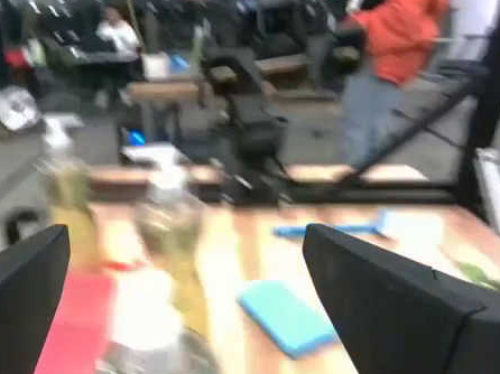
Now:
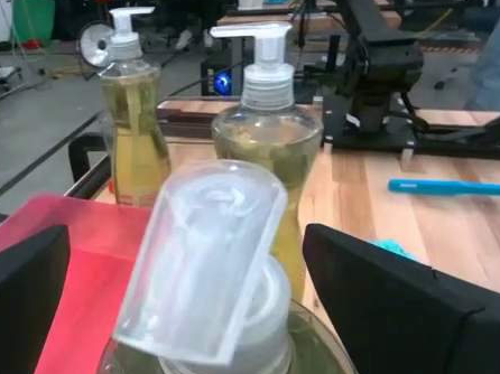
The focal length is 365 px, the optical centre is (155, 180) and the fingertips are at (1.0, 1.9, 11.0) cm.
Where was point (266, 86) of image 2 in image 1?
[166, 188]
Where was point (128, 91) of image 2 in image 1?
[61, 181]
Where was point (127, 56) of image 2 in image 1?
[59, 155]
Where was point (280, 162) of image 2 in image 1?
[181, 233]
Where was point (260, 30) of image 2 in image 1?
[158, 153]
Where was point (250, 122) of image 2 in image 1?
[156, 211]
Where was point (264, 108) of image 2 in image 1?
[165, 201]
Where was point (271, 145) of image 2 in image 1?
[172, 223]
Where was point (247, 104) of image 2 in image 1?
[153, 199]
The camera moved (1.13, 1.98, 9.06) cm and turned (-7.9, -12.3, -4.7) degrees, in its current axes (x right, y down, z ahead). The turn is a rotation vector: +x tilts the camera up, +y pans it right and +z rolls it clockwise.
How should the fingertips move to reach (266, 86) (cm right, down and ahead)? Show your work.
In image 1: (166, 188)
Lens distortion: small
With the camera's turn undone = (166, 188) rotated by (7.9, 12.3, 4.7) degrees = (248, 141)
Parallax in y = 141 - 86 = 55 px
Pixels from centre = 141 - 180 = -39 px
Depth = (focal length * move down - pixels from centre * move ahead) / parallax = (365 * 1.98 - (-39) * 9.06) / 55 = (722.7 - (-353.34)) / 55 = 1076.04 / 55 = 19.6 cm
Right of the camera = (x - centre x) * depth / focal length = (266 - 155) * 19.6 / 365 = 6.0 cm
Down from the camera = (y - centre y) * depth / focal length = (86 - 180) * 19.6 / 365 = -5.0 cm
Offset = (right, down, depth) - fingertips = (6.0, -5.0, 19.6) - (1.0, 1.9, 11.0) = (5.0, -6.9, 8.6) cm
Is that point where the fingertips would close? no
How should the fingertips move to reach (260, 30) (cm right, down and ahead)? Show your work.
In image 1: (158, 153)
Lens distortion: small
With the camera's turn undone = (158, 153) rotated by (7.9, 12.3, 4.7) degrees = (243, 104)
Parallax in y = 104 - 30 = 74 px
Pixels from centre = 104 - 180 = -76 px
Depth = (focal length * move down - pixels from centre * move ahead) / parallax = (365 * 1.98 - (-76) * 9.06) / 74 = (722.7 - (-688.56)) / 74 = 1411.26 / 74 = 19.1 cm
Right of the camera = (x - centre x) * depth / focal length = (260 - 155) * 19.1 / 365 = 5.5 cm
Down from the camera = (y - centre y) * depth / focal length = (30 - 180) * 19.1 / 365 = -7.8 cm
Offset = (right, down, depth) - fingertips = (5.5, -7.8, 19.1) - (1.0, 1.9, 11.0) = (4.5, -9.7, 8.1) cm
Is that point where the fingertips would close? no
